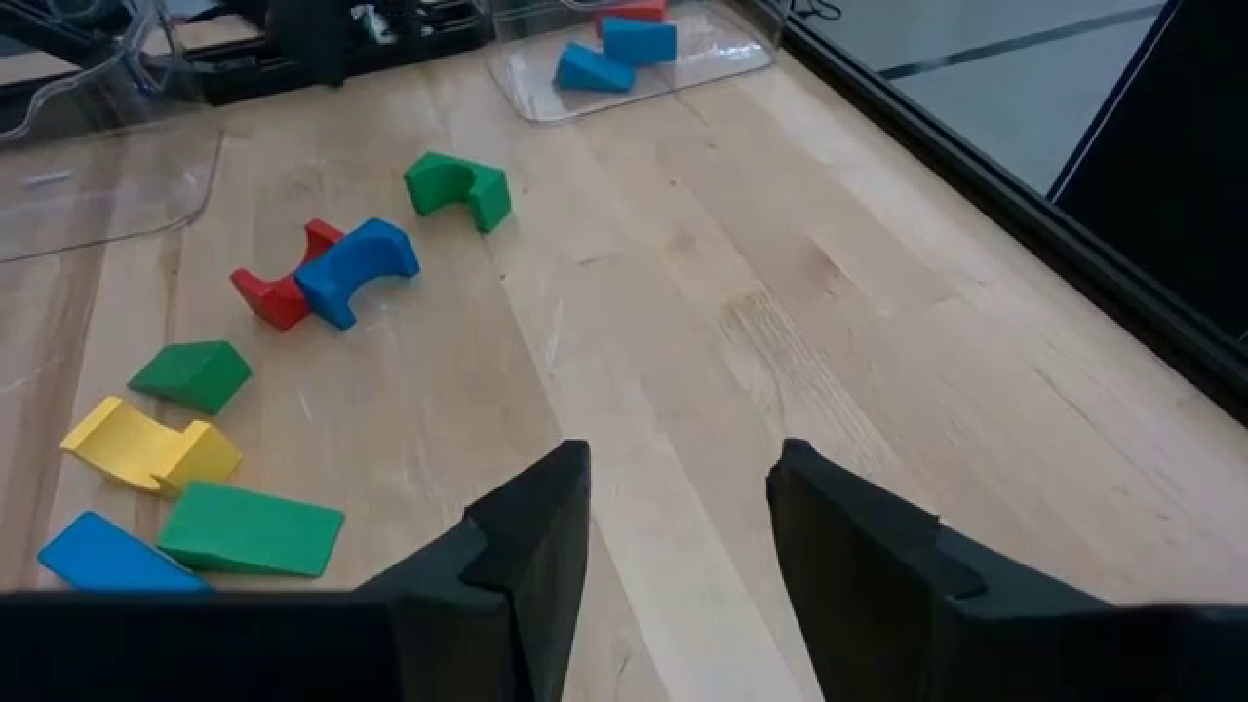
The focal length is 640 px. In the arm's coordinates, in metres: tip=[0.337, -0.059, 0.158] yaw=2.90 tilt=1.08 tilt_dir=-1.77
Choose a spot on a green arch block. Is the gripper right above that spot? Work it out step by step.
Green arch block: at (459, 190)
Where the gripper would land: (698, 698)
Offset right in the picture ≈ -0.136 m
Offset up in the picture ≈ 0.298 m
Picture right, in the arm's axes = (cos(yaw), sin(yaw)) = (cos(2.90), sin(2.90)) = (-0.971, 0.239)
Picture up, in the arm's axes = (-sin(yaw), cos(yaw)) = (-0.239, -0.971)
Move = offset right * picture right + offset up * picture up = -0.136 * (-0.971, 0.239) + 0.298 * (-0.239, -0.971) = (0.061, -0.322) m
Goal = tip + move = (0.337, -0.059) + (0.061, -0.322) = (0.398, -0.381) m
Distance to move = sqrt(0.061^2 + (-0.322)^2) = 0.328 m
Lined up (within 0.02 m)? 0.328 >= 0.02, so no
